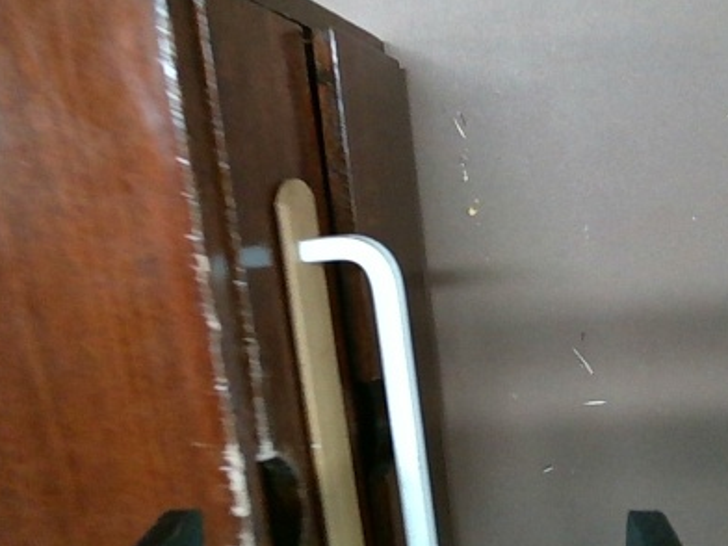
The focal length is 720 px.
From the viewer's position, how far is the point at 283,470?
0.223m

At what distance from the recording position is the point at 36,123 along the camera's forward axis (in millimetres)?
206

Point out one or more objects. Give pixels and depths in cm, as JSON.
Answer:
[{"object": "drawer", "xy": [363, 363], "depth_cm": 26.2}]

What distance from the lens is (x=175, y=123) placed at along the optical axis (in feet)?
0.637

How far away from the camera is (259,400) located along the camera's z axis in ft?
0.705

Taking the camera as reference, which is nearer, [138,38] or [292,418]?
[138,38]

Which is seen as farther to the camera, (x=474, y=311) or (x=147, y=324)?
(x=474, y=311)

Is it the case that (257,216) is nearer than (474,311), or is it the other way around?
(257,216)

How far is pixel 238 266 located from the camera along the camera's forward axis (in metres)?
0.210

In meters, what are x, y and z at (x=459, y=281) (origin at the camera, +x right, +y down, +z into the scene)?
(0.053, 0.004, 0.390)

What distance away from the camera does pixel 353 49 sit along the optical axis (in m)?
0.300

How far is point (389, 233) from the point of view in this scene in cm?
32.9

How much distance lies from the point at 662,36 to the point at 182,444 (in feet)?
0.947

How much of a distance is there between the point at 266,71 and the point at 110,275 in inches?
3.07

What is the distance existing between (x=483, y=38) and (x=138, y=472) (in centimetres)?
26.5

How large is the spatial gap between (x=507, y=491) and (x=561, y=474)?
3.2 cm

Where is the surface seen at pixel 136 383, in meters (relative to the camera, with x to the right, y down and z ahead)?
(-0.062, 0.030, 0.210)

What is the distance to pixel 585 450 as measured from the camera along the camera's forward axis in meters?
0.385
